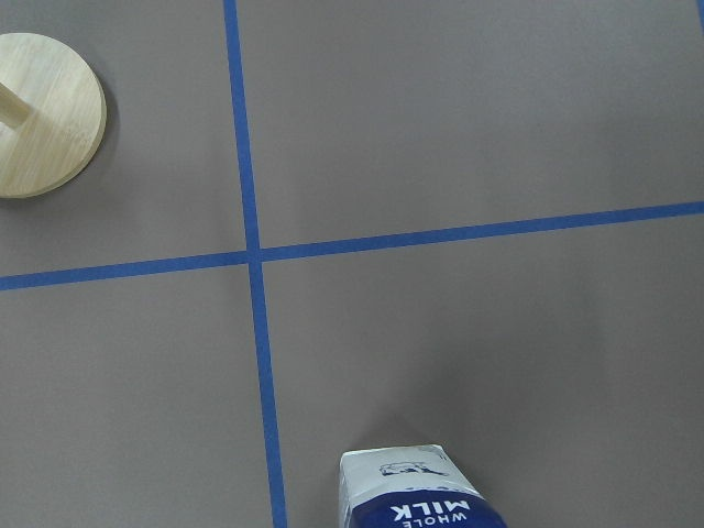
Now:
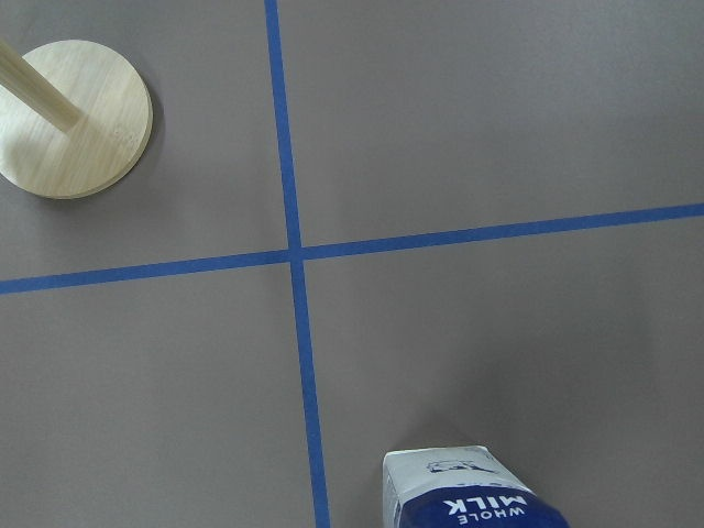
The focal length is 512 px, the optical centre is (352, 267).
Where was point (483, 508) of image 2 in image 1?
[427, 514]
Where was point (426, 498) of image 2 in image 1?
[374, 504]
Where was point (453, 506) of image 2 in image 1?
[399, 512]
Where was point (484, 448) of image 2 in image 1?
[439, 447]
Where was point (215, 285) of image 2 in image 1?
[171, 287]
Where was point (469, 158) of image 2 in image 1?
[428, 160]
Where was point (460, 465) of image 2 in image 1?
[411, 468]
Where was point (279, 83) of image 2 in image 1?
[238, 80]
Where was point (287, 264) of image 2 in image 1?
[245, 265]
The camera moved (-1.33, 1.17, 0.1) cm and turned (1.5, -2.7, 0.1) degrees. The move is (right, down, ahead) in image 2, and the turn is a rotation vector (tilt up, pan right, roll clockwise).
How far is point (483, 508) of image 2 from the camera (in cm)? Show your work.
In image 1: (427, 514)
Lens distortion: small
Without the rotation = (427, 514) rotated by (-1.5, 2.7, -0.1) degrees = (453, 533)
Disparity in x = 453 - 483 = -30 px
Pixels from centre = 453 - 352 = 101 px
Depth = (focal length * move right - pixels from centre * move ahead) / disparity = (512 * (-1.33) - 101 * 0.1) / (-30) = (-680.96 - 10.1) / (-30) = -691.06 / (-30) = 23.0 cm
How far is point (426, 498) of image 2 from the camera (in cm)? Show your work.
In image 1: (374, 504)
Lens distortion: small
Without the rotation = (374, 504) rotated by (-1.5, 2.7, -0.1) degrees = (399, 521)
Disparity in x = 399 - 426 = -27 px
Pixels from centre = 399 - 352 = 47 px
Depth = (focal length * move right - pixels from centre * move ahead) / disparity = (512 * (-1.33) - 47 * 0.1) / (-27) = (-680.96 - 4.7) / (-27) = -685.66 / (-27) = 25.4 cm
